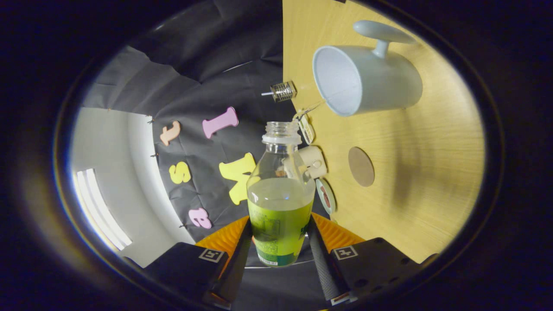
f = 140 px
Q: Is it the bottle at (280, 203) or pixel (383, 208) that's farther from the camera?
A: pixel (383, 208)
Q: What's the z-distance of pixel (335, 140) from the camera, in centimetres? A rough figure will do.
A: 36 centimetres
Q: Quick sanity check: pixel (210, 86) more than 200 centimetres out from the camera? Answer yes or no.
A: no
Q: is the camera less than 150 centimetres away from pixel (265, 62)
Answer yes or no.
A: yes
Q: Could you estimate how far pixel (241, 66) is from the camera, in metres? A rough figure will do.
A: 0.80 metres
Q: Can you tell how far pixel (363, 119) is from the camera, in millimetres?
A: 197 millimetres
